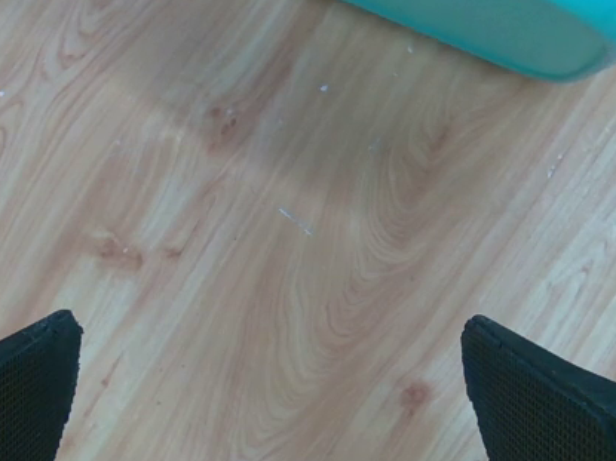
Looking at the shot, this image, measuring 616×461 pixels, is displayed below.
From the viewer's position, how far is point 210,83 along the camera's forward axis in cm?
34.3

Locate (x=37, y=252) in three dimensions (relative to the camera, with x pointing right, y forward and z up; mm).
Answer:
(-148, 341, -12)

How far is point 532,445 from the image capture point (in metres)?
0.112

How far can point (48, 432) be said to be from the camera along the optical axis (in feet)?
0.416

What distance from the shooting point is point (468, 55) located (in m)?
0.329

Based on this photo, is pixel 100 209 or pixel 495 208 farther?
pixel 100 209

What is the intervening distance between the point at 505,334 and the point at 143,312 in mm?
237

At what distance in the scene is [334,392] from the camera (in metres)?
0.315

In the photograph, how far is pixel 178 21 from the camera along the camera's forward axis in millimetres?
350

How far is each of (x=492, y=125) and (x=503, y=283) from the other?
79 millimetres

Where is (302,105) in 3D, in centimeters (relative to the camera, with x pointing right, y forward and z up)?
(-0.4, 33.6, 6.5)

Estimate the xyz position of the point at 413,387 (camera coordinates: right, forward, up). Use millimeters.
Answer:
(50, 311, -76)

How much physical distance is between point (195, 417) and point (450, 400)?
0.126 metres

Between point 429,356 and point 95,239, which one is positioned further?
point 95,239

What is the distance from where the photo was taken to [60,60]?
1.163ft

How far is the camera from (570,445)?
0.098 metres

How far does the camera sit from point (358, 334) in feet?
1.041

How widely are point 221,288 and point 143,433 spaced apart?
0.279ft

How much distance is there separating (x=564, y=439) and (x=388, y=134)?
243 millimetres

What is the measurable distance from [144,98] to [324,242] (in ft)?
0.414

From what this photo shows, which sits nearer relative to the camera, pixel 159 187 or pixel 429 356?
pixel 429 356
